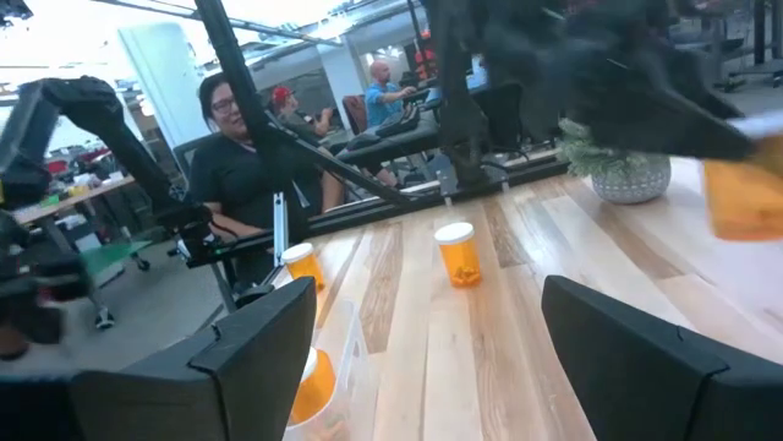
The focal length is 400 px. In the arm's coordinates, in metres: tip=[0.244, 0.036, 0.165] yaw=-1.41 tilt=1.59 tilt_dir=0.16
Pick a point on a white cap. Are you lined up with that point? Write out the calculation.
White cap: at (455, 233)
Spot straight below the gripper: below the picture
Gap right in the picture ≈ 0.030 m
Gap up in the picture ≈ 0.324 m
Picture right, in the arm's axes = (cos(yaw), sin(yaw)) = (cos(-1.41), sin(-1.41)) = (0.160, -0.987)
Picture up, in the arm's axes = (-sin(yaw), cos(yaw)) = (0.987, 0.160)
Move = gap right × picture right + gap up × picture up = 0.030 × (0.160, -0.987) + 0.324 × (0.987, 0.160) = (0.325, 0.022) m
Target = tip + move = (0.244, 0.036) + (0.325, 0.022) = (0.569, 0.058) m
Distance to move = √(0.325² + 0.022²) = 0.326 m
Lined up (within 0.02 m)? 0.326 ≥ 0.02, so no
